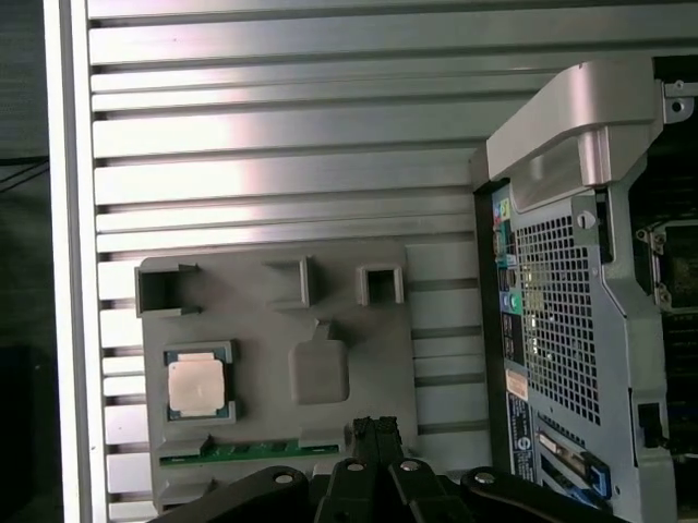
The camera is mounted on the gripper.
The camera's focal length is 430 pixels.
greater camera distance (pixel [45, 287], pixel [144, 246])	pixel [45, 287]
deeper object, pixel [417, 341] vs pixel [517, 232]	pixel [417, 341]
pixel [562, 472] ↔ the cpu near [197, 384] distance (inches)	10.7
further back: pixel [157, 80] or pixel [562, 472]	pixel [157, 80]
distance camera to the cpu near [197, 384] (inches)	13.2
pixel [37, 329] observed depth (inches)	46.5
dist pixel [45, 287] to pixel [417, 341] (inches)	48.1
